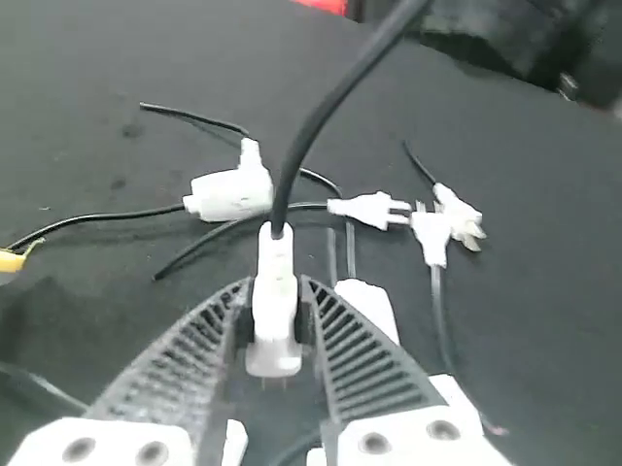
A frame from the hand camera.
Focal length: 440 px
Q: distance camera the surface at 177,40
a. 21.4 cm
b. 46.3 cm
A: b. 46.3 cm
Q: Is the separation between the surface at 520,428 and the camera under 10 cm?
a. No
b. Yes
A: a. No
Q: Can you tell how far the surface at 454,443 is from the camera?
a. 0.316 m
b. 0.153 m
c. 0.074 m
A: c. 0.074 m
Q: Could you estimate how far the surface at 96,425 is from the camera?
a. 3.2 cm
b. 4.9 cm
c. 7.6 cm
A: c. 7.6 cm
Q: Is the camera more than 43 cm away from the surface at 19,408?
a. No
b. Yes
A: a. No
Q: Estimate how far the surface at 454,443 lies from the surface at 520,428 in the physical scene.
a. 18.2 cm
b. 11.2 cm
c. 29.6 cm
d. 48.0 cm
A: a. 18.2 cm
